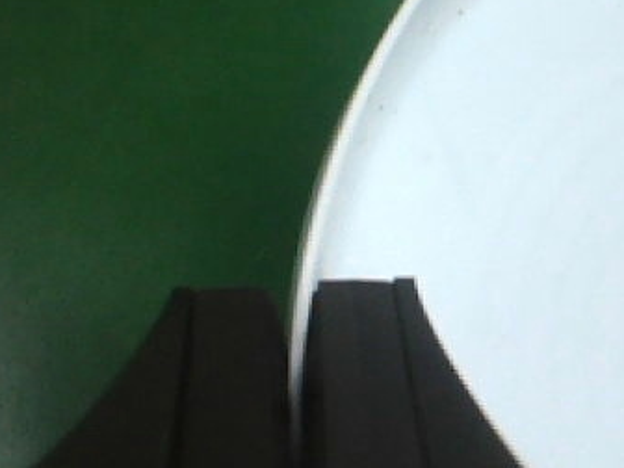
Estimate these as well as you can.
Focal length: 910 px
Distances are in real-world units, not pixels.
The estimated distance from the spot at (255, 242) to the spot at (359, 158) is 120 mm.
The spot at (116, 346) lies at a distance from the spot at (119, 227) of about 33 mm.
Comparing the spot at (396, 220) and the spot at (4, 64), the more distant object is the spot at (4, 64).
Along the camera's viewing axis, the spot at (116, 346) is 253 mm out.
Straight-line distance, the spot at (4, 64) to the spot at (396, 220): 158 mm.
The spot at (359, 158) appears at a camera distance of 151 mm.
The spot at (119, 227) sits 260 mm from the camera.
